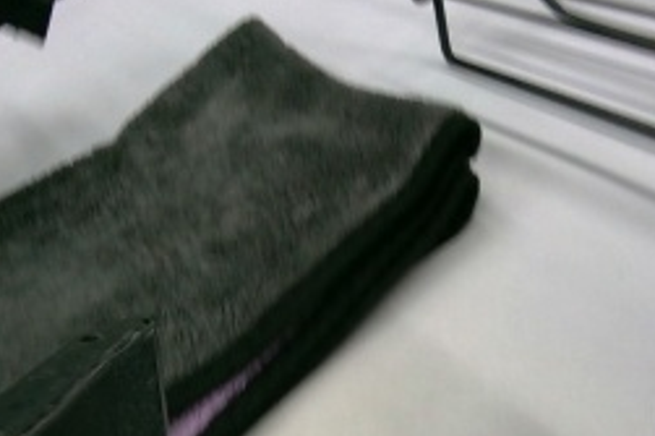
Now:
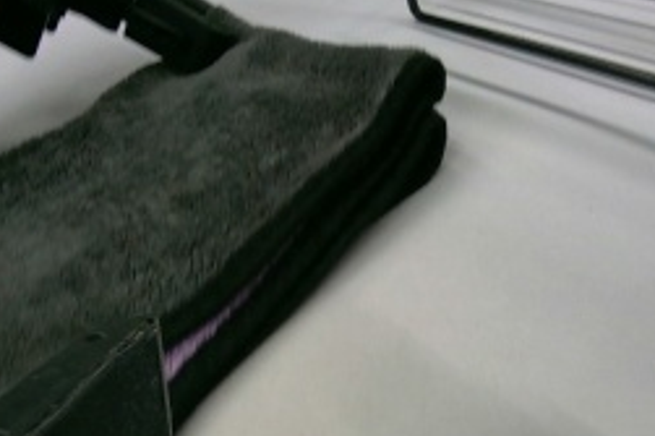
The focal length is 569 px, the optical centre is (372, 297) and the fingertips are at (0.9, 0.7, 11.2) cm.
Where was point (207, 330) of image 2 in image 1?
[237, 382]
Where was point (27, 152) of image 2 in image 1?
[58, 184]
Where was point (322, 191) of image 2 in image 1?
[355, 248]
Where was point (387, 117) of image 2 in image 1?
[422, 177]
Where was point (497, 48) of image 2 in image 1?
[529, 98]
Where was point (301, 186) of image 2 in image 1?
[334, 242]
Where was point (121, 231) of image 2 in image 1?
[152, 275]
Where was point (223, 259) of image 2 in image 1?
[255, 315]
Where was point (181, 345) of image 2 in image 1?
[210, 396]
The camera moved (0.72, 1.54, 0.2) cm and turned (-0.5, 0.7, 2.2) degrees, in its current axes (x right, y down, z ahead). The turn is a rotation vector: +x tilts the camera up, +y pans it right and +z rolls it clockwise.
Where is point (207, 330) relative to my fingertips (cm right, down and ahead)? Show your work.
Match in image 1: (237, 382)
Lens distortion: small
With the camera's turn undone = (237, 382) rotated by (0.5, -0.7, -2.2) degrees = (233, 382)
Shift in y = 382 - 330 = 52 px
Pixels from centre = 382 - 297 = 85 px
Depth = (focal length · move down - pixels from centre · move ahead) / shift = (569 · 1.54 - 85 · 0.2) / 52 = (876.26 - 17) / 52 = 859.26 / 52 = 16.5 cm
Right of the camera = (x - centre x) · depth / focal length = (207 - 372) · 16.5 / 569 = -4.8 cm
Down from the camera = (y - centre y) · depth / focal length = (330 - 297) · 16.5 / 569 = 1.0 cm
From the fingertips = (right, down, depth) - fingertips = (-4.8, 1.0, 16.5) - (0.9, 0.7, 11.2) = (-5.7, 0.3, 5.3) cm
Would closing now pinch that exact spot? no
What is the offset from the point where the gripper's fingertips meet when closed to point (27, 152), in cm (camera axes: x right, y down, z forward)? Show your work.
Match in image 1: (58, 184)
Lens distortion: small
With the camera's turn undone = (58, 184) rotated by (0.5, -0.7, -2.2) degrees = (44, 190)
Shift in y = 190 - 152 = 38 px
Pixels from centre = 190 - 297 = -107 px
Depth = (focal length · move down - pixels from centre · move ahead) / shift = (569 · 1.54 - (-107) · 0.2) / 38 = (876.26 - (-21.4)) / 38 = 897.66 / 38 = 23.6 cm
Right of the camera = (x - centre x) · depth / focal length = (27 - 372) · 23.6 / 569 = -14.3 cm
Down from the camera = (y - centre y) · depth / focal length = (152 - 297) · 23.6 / 569 = -6.0 cm
From the fingertips = (right, down, depth) - fingertips = (-14.3, -6.0, 23.6) - (0.9, 0.7, 11.2) = (-15.2, -6.7, 12.4) cm
Would closing now pinch that exact spot? no
